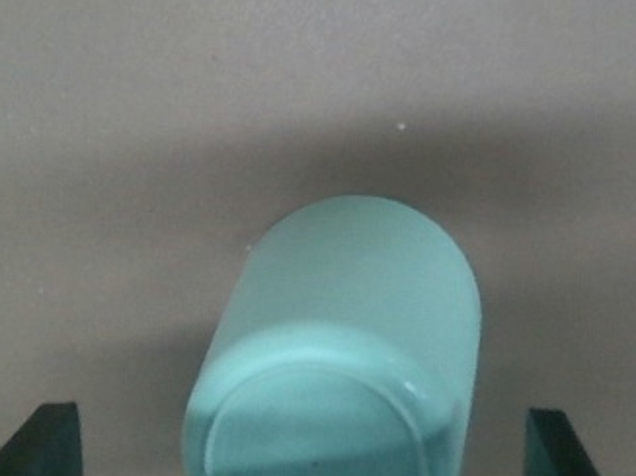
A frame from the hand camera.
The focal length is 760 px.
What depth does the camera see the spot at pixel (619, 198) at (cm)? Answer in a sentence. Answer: The distance between the lens and the spot at pixel (619, 198) is 21.2cm.
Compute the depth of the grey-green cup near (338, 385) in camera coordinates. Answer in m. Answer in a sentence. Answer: From the viewpoint of this photo, the grey-green cup near (338, 385) is 0.145m away.
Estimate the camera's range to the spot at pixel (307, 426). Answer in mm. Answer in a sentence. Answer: From the lens, the spot at pixel (307, 426) is about 148mm away.
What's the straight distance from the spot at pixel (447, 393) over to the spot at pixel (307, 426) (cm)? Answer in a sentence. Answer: Measured in 3D, the distance from the spot at pixel (447, 393) to the spot at pixel (307, 426) is 2.8cm.
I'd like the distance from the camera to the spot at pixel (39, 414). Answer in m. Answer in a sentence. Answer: The spot at pixel (39, 414) appears at a camera distance of 0.148m.
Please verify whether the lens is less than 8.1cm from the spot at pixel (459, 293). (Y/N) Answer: N
